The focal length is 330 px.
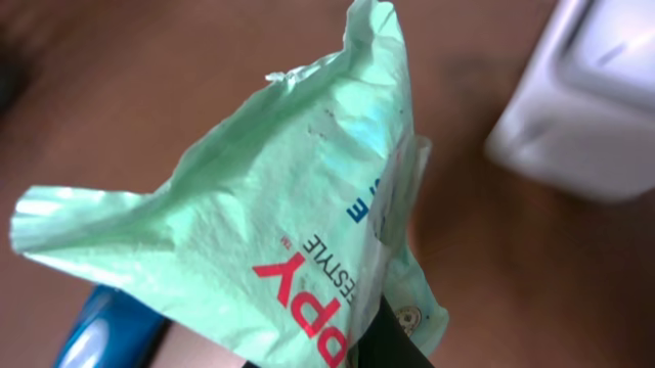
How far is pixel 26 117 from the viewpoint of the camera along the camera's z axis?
0.954 ft

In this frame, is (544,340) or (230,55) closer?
(544,340)

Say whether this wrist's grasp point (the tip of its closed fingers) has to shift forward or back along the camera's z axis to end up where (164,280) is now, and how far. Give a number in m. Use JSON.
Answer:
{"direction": "back", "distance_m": 0.034}

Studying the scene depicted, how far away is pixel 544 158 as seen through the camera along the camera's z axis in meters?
0.20

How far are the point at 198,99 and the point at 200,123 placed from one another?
2.3 cm

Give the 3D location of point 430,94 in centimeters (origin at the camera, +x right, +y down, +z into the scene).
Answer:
(7.9, -6.6, 24.9)

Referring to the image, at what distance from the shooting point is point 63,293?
0.778ft

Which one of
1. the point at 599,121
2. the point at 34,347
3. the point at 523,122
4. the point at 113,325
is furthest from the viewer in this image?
the point at 34,347

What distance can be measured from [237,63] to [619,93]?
254 millimetres

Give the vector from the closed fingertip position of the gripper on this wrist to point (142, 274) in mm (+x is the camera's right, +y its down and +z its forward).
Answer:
(-33, -18, -34)

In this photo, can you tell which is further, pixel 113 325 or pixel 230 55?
pixel 230 55

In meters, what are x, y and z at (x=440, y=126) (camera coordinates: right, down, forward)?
(0.084, -0.041, 0.240)

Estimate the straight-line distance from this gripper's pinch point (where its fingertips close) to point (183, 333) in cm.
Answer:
16.7

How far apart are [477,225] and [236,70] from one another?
0.725 feet

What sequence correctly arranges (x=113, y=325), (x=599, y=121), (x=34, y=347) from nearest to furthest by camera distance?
(x=599, y=121) → (x=113, y=325) → (x=34, y=347)

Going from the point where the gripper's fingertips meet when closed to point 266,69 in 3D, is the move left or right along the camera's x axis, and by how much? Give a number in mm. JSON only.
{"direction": "left", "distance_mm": 48}

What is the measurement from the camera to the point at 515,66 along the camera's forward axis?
0.808 ft

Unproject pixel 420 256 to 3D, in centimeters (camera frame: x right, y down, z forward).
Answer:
(6.2, 4.8, 21.6)

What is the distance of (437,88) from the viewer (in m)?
0.25

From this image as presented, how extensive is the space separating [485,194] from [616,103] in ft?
0.28

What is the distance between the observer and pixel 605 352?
0.614 ft

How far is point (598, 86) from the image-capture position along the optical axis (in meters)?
0.16

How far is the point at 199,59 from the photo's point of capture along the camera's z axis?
28.6cm

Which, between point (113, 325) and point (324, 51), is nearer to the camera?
point (113, 325)

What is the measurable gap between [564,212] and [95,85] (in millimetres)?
381

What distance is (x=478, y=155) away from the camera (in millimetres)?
230

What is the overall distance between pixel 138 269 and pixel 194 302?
1.2cm
